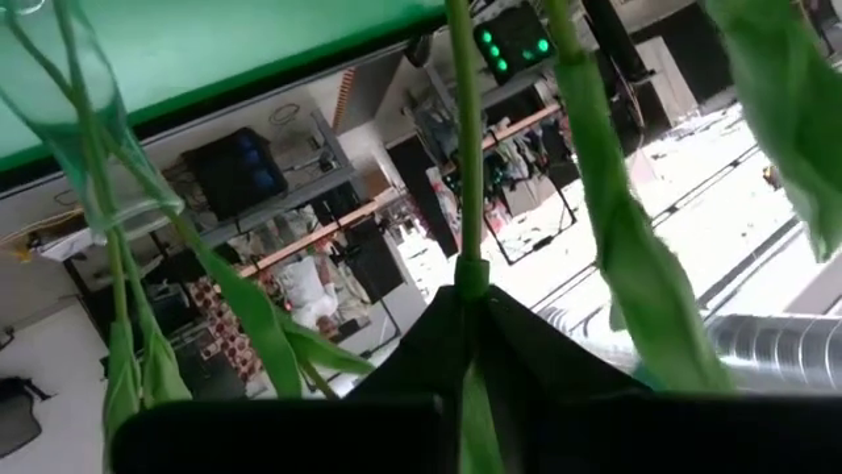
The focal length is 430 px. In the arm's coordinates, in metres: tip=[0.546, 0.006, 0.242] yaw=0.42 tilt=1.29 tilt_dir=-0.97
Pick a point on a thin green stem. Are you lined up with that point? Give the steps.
Thin green stem: pixel (469, 236)
Going straight down, the gripper lands: above the picture
Offset right in the picture ≈ 0.010 m
Offset up in the picture ≈ 0.006 m (measured in the arm's xy plane; from this camera angle, the point appears below the landing spot)
Picture right, in the arm's axes = (cos(yaw), sin(yaw)) = (cos(0.42), sin(0.42)) = (0.913, 0.408)
Picture up, in the arm's axes = (-sin(yaw), cos(yaw)) = (-0.408, 0.913)
Move = offset right * picture right + offset up * picture up = 0.010 * (0.913, 0.408) + 0.006 * (-0.408, 0.913) = (0.007, 0.010) m
Target = tip + move = (0.546, 0.006) + (0.007, 0.010) = (0.553, 0.016) m
Length of the move = sqrt(0.007^2 + 0.010^2) = 0.012 m
Lined up (within 0.02 m)? 0.012 < 0.02, so yes
